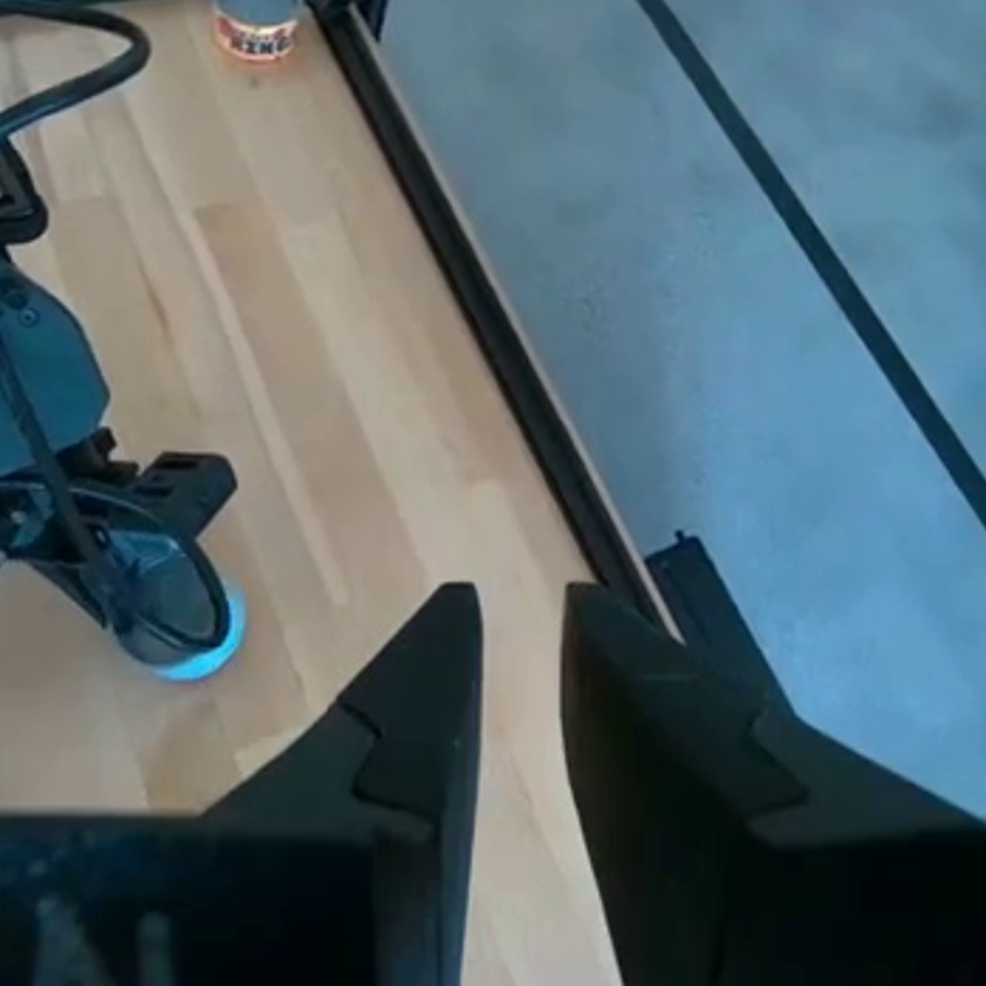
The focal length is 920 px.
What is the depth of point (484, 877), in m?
0.491
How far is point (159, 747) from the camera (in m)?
0.482
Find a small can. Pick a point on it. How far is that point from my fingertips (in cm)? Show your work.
Where the fingertips would meet: at (510, 624), depth ≈ 10.9 cm
Small can: at (244, 26), depth ≈ 65.0 cm
Ahead = object depth - fingertip depth = 65.0 - 10.9 = 54.1 cm
Right of the fingertips ≈ -13.6 cm
Down from the fingertips ≈ -33.3 cm
Total distance = √(ahead² + right² + down²) = √(54.1² + (-13.6)² + (-33.3)²) = 65.0 cm
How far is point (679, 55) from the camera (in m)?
2.066
